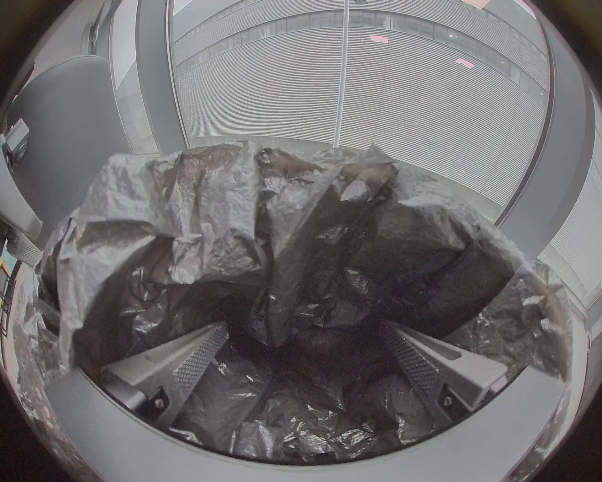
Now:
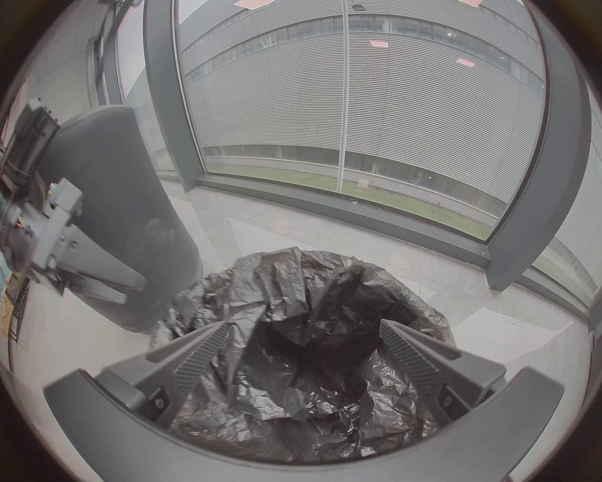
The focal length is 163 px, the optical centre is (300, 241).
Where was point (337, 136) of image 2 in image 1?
[331, 129]
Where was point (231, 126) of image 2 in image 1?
[222, 117]
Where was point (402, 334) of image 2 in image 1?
on the gripper
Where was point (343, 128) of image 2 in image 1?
[338, 119]
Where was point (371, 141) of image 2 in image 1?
[367, 134]
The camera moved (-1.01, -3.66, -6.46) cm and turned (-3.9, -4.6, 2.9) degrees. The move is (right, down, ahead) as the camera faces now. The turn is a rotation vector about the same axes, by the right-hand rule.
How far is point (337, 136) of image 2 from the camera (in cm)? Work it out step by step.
In image 1: (331, 129)
Lens distortion: too large to triangulate
Depth by eye ≈ 44.7 cm
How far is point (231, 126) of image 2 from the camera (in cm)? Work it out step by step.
In image 1: (222, 117)
Lens distortion: too large to triangulate
Depth by eye ≈ 58.7 cm
